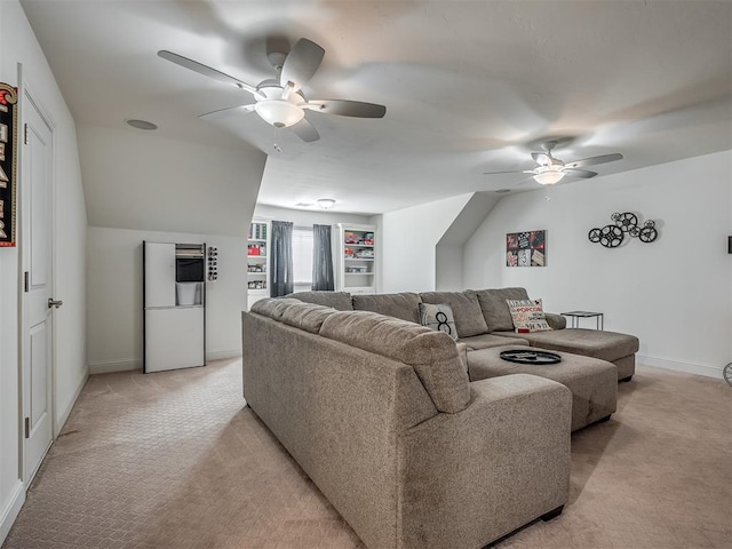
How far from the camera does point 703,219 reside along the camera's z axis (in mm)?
4098

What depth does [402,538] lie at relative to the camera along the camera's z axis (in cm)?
130

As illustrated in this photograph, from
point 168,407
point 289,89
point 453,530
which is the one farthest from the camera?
point 168,407

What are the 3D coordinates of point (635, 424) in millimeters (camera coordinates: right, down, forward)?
(1952, 1090, 2824)

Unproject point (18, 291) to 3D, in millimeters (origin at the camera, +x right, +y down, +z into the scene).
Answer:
(-1621, 77, 1819)

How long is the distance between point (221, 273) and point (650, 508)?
14.7 feet

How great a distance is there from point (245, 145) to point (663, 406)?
4.38 meters

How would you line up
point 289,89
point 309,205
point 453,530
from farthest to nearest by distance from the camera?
point 309,205
point 289,89
point 453,530

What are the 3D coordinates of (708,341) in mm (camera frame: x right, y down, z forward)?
(3589, 701, 4082)

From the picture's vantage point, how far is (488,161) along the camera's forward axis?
429cm

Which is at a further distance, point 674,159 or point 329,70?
point 674,159

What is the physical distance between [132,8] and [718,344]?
5567 millimetres

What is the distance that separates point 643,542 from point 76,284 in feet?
14.0

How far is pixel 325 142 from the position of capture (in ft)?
12.0

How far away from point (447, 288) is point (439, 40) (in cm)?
511

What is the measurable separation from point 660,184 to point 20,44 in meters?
5.60

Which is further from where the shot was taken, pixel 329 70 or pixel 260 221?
pixel 260 221

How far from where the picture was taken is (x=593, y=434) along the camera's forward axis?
2.68 meters

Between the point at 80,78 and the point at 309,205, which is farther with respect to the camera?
the point at 309,205

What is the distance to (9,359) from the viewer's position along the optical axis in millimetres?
1703

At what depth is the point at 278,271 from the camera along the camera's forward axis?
6918mm

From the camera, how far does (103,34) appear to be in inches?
79.4

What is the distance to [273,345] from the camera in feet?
7.98
